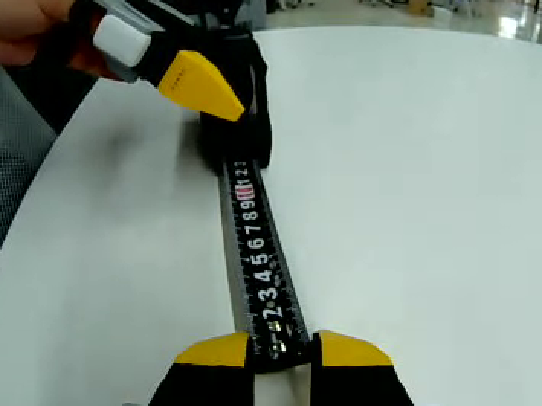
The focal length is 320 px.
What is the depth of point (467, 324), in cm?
12.6
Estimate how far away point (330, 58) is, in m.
0.404
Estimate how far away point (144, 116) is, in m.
0.304
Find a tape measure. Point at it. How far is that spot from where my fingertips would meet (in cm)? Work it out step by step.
Where the fingertips would meet: pixel (295, 317), depth ≈ 12.5 cm
Tape measure: pixel (261, 290), depth ≈ 12.4 cm
Forward = object depth - fingertip depth = 12.4 - 12.5 = -0.1 cm
Right of the fingertips ≈ -1.4 cm
Down from the fingertips ≈ -1.3 cm
Distance = sqrt(forward^2 + right^2 + down^2) = sqrt((-0.1)^2 + (-1.4)^2 + (-1.3)^2) = 1.9 cm
